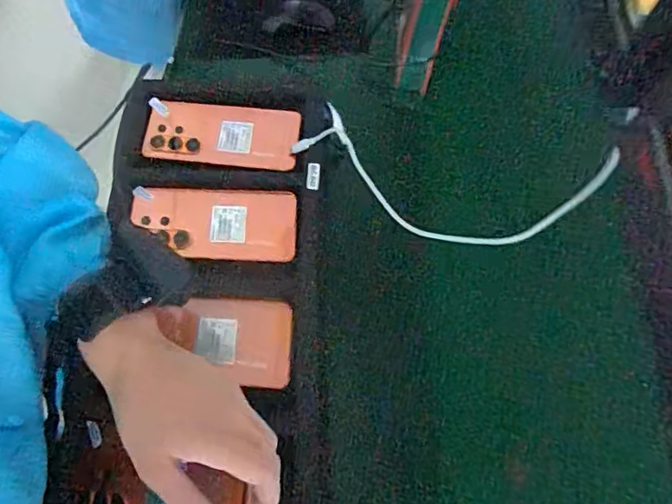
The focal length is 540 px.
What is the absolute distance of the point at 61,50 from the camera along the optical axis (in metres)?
1.987

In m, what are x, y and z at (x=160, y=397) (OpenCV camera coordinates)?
(-0.117, 0.097, 0.357)

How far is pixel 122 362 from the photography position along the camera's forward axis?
35.6 centimetres

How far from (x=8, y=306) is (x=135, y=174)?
24.6 centimetres

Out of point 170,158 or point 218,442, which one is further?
point 170,158

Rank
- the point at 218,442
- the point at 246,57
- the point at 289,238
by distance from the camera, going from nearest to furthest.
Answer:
the point at 218,442 < the point at 289,238 < the point at 246,57

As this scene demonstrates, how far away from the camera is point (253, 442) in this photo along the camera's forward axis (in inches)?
14.19

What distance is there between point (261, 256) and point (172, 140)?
0.547 ft

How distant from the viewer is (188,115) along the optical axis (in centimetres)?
57.2

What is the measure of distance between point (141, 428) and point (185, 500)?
51mm

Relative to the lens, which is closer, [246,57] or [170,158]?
[170,158]

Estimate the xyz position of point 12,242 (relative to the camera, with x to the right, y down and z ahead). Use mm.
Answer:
(-210, -4, 325)

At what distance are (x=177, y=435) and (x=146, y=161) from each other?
0.310 metres

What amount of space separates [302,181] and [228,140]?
3.82 inches

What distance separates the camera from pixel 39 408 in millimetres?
363

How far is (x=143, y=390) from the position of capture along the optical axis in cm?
35.5

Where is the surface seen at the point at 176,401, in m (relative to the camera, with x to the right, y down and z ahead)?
(-0.107, 0.099, 0.359)

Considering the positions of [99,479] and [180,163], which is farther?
[180,163]

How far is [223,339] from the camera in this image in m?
0.488

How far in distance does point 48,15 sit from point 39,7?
1.76 inches

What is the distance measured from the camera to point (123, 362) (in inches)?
14.01

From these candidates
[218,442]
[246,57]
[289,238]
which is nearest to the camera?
[218,442]

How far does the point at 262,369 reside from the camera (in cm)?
48.7
